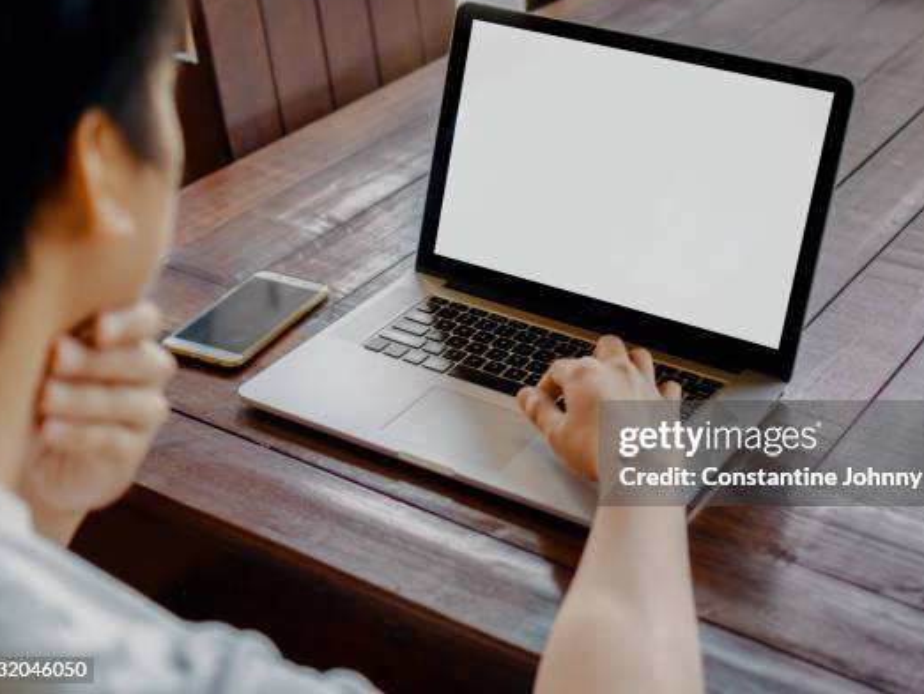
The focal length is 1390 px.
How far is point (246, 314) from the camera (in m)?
1.33
